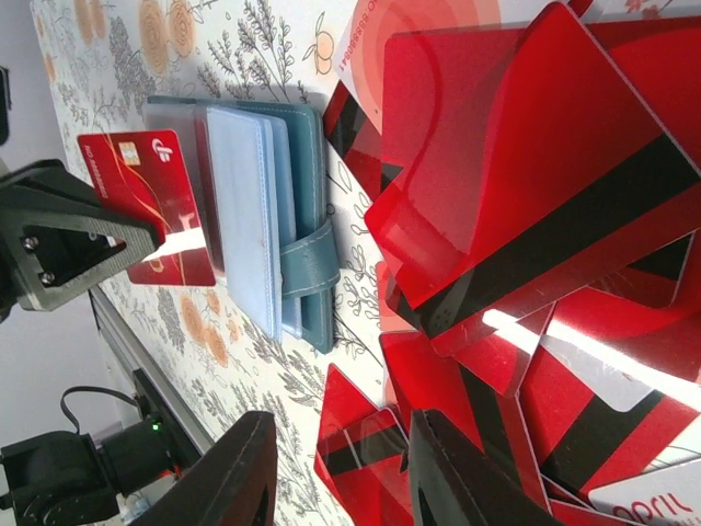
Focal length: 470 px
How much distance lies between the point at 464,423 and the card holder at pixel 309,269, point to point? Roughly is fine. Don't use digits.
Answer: Eight centimetres.
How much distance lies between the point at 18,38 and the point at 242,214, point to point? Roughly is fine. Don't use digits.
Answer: Fifty-one centimetres.
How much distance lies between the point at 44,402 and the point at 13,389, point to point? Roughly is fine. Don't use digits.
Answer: Five centimetres.
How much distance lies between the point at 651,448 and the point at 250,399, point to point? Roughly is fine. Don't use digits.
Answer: Twenty-four centimetres.
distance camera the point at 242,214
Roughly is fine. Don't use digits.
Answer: Twenty centimetres.
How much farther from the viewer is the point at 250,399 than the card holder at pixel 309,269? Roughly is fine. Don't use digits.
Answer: Thirteen centimetres.
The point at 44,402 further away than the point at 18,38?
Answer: Yes.
